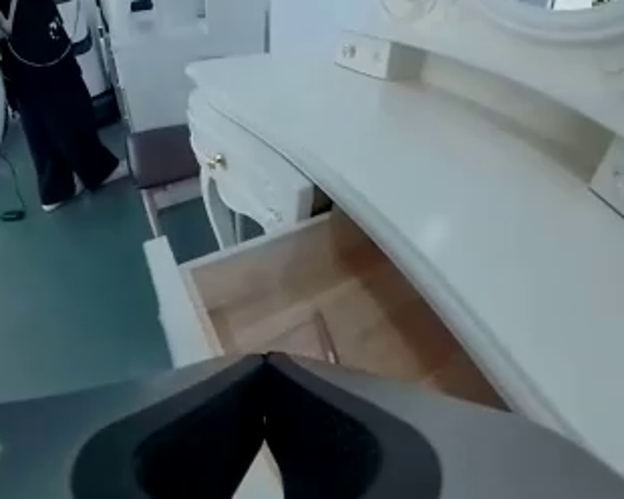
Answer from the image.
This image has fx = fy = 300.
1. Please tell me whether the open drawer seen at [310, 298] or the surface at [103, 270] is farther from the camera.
the surface at [103, 270]
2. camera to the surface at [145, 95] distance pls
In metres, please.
0.948 m
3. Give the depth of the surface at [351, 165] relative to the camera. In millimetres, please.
308 mm
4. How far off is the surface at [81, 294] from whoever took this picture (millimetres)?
956 mm
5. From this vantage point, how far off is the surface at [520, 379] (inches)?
6.9 in
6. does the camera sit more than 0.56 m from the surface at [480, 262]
no
